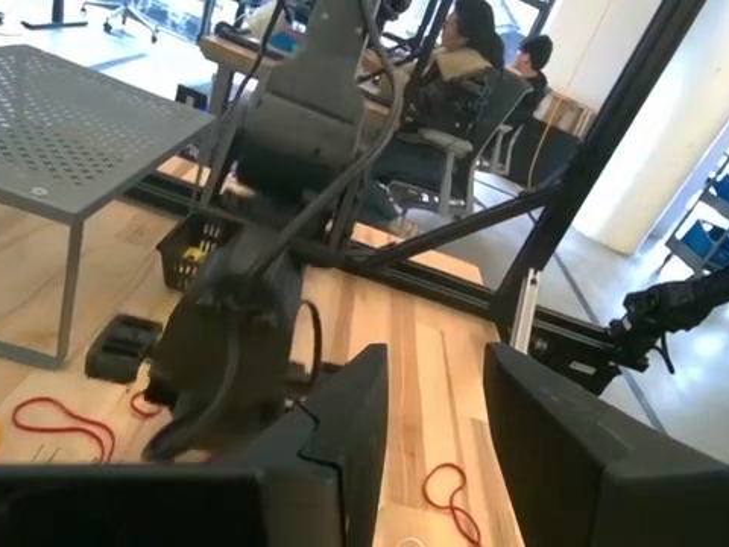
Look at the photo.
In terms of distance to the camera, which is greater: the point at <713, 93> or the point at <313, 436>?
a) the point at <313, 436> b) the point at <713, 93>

b) the point at <713, 93>

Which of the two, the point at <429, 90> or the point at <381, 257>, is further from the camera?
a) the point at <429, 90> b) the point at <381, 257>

a) the point at <429, 90>

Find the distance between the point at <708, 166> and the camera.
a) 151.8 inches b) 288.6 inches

a) 151.8 inches

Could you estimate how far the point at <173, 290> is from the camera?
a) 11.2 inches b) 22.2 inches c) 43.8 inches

b) 22.2 inches

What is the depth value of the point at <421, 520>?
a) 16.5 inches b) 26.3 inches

a) 16.5 inches

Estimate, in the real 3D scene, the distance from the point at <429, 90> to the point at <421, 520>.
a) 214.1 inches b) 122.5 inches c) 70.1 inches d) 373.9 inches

c) 70.1 inches

